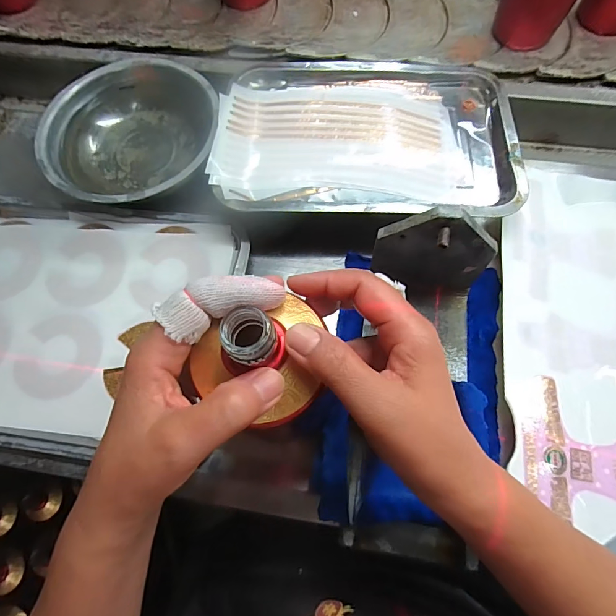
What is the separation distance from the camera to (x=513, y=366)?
346 mm

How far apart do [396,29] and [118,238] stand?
0.440m

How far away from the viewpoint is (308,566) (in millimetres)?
363

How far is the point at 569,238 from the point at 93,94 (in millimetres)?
570

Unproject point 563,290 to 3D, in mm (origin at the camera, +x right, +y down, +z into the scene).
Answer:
(250, -17, 379)

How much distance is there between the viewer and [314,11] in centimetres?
53.2

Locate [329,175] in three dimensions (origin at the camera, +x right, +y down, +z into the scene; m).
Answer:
(0.022, -0.136, 0.399)

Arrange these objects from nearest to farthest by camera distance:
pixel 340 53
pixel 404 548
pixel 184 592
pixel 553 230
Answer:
1. pixel 404 548
2. pixel 184 592
3. pixel 553 230
4. pixel 340 53

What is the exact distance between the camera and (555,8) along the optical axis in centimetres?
45.3

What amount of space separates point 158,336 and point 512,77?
1.728 ft

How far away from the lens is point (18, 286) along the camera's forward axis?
419 millimetres

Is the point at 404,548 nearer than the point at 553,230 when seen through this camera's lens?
Yes

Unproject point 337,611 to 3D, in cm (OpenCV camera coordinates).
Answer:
(2.1, 21.0, 26.9)

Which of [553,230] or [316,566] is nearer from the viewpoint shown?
[316,566]

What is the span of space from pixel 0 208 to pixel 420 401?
0.516 m

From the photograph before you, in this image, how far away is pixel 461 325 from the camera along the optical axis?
37.7 cm

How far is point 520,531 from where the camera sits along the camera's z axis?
0.637 feet

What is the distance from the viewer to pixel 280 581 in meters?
0.352

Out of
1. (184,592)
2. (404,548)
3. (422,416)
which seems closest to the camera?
(422,416)

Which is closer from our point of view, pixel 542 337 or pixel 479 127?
pixel 542 337

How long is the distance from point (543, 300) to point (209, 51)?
1.640ft

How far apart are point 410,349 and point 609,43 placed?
564 millimetres

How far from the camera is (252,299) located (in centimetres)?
20.2
